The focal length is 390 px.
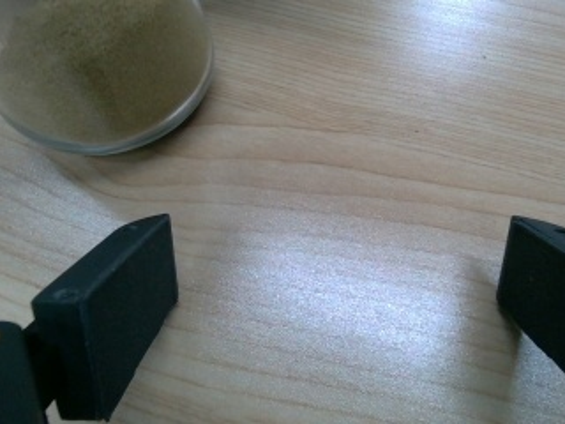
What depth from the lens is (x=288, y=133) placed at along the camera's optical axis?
12.6cm

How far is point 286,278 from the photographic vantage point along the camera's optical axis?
104 mm

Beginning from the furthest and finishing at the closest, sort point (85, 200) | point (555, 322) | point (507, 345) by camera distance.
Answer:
point (85, 200) > point (507, 345) > point (555, 322)

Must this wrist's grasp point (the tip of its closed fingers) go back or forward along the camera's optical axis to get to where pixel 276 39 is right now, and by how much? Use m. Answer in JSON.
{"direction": "forward", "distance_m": 0.036}

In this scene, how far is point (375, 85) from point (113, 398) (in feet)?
0.392

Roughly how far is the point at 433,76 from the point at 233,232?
0.091 m

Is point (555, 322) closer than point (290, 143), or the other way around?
point (555, 322)

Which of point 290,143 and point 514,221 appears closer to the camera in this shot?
point 514,221

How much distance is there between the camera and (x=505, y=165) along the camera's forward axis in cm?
11.7

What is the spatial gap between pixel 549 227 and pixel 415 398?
4.9 cm

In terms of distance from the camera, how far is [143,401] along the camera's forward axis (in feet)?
0.303

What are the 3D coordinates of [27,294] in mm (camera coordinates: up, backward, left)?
(-22, -106, 68)

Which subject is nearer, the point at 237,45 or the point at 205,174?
the point at 205,174

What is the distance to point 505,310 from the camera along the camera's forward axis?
9.7 centimetres

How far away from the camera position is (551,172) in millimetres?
116

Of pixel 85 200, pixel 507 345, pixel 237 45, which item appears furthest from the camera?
pixel 237 45

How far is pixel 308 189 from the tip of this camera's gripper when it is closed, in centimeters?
1.6

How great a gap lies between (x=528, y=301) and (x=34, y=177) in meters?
0.139

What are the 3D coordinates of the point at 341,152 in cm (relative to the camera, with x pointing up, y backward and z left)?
(1.9, -12.2, -1.9)

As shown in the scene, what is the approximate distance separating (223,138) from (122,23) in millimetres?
44

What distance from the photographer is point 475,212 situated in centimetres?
11.0

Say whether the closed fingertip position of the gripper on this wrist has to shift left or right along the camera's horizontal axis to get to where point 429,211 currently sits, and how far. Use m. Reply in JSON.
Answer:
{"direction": "right", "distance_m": 0.029}

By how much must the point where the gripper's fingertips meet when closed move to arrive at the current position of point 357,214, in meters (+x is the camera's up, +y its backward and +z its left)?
(0.006, 0.000, -0.007)

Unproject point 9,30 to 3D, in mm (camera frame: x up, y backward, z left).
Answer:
(40, -87, 60)

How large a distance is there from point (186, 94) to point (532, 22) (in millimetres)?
138

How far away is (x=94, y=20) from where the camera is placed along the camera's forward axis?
0.089 metres

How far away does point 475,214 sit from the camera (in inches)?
4.34
